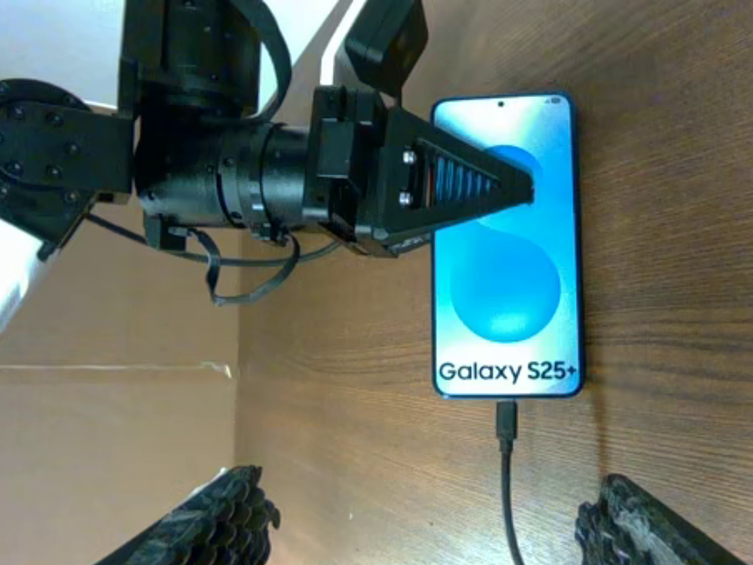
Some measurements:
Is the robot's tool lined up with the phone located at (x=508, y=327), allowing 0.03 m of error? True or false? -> false
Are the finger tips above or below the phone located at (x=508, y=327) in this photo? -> below
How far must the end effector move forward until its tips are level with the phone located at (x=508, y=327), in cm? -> 16.9 cm
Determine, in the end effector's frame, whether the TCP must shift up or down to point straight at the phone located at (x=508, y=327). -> down
